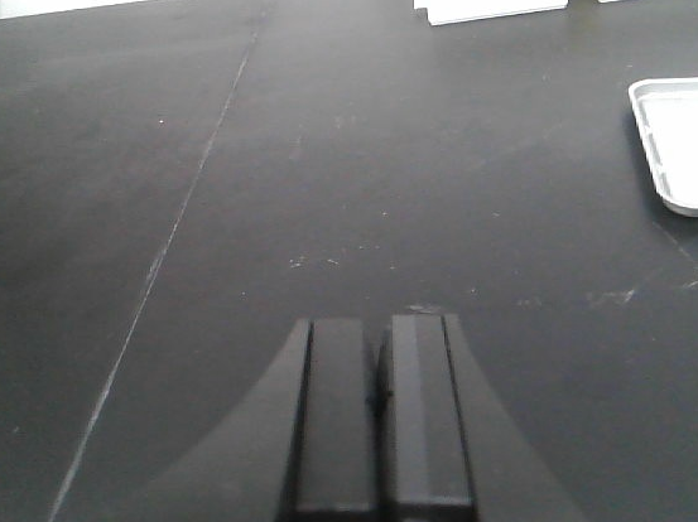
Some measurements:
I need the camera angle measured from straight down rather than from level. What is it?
49 degrees.
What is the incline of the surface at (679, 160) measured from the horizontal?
0 degrees.
